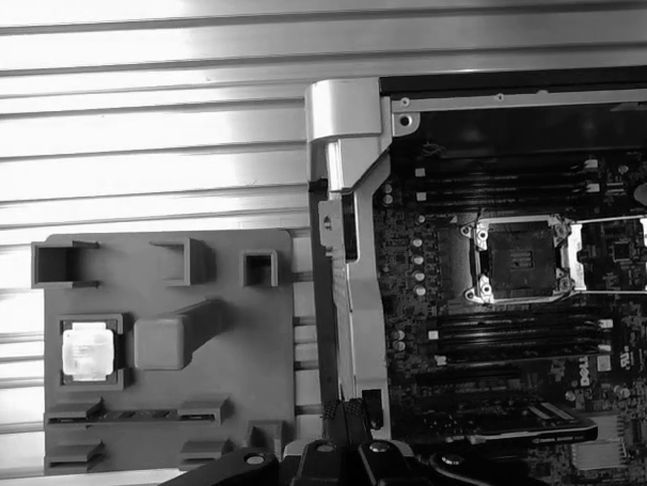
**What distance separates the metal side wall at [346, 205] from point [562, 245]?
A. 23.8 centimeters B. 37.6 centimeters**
A

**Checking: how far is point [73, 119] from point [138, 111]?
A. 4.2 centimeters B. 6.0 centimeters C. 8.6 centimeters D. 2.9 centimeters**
B

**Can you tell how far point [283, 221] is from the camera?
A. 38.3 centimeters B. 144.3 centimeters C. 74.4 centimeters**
A

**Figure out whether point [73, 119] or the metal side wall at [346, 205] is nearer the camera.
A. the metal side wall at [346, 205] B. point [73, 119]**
A

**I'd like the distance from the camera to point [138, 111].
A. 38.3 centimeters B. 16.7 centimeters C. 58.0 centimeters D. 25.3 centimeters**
A

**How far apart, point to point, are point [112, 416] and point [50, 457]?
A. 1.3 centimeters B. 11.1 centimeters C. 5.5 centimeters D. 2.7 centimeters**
C

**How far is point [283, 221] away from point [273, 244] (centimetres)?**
2.3 centimeters

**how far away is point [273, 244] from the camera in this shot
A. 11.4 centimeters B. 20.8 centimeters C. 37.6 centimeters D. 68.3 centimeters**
C

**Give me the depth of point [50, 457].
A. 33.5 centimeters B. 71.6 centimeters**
A

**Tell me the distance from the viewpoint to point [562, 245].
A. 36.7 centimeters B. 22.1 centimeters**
A

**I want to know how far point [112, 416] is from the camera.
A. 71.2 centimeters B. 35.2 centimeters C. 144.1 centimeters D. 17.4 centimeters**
B

